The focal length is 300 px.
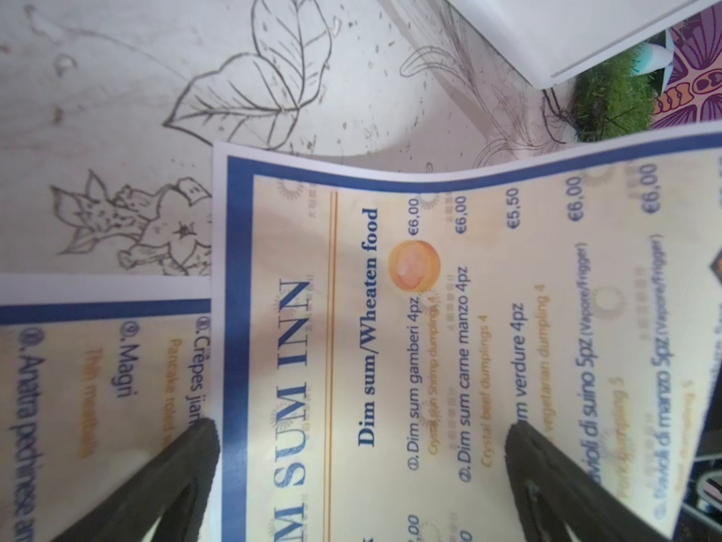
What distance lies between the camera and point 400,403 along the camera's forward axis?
11.8 centimetres

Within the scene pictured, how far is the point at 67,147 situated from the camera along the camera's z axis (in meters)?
0.069

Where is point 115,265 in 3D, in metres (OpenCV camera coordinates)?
(-0.062, -0.001, 0.078)

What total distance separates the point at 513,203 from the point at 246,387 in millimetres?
111

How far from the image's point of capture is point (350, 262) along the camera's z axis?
120 millimetres

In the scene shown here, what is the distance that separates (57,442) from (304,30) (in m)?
0.130

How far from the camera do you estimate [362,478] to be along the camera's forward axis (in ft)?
0.388

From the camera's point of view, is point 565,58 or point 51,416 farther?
point 565,58

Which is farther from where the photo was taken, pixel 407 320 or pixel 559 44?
pixel 559 44

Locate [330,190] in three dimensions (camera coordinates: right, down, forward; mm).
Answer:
(-11, -29, 116)

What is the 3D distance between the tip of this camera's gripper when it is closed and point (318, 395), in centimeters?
2.7

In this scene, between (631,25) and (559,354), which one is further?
(631,25)

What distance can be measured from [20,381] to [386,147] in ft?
0.429

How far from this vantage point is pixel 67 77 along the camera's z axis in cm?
6.8

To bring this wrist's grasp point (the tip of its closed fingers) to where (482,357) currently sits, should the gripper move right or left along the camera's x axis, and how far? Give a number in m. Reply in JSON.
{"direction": "right", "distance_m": 0.043}

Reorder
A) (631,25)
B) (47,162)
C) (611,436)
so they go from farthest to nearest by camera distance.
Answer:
1. (631,25)
2. (611,436)
3. (47,162)

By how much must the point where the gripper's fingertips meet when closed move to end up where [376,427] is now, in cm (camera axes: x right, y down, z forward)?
(0.5, 0.8, 2.3)

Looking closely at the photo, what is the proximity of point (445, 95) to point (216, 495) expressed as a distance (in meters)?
0.184

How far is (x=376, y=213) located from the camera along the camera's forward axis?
4.84 inches

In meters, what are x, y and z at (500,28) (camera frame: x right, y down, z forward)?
(0.076, -0.123, 0.162)

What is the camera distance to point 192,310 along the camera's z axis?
9.0 centimetres

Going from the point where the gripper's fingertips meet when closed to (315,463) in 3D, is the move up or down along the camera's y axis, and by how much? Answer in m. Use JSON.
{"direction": "down", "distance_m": 0.019}

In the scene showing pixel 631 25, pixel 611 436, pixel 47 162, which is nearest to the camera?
pixel 47 162

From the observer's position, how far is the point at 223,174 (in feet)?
0.300

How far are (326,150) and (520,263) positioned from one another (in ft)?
0.261

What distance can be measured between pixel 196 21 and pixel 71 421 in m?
0.102

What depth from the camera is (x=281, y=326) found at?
108 mm
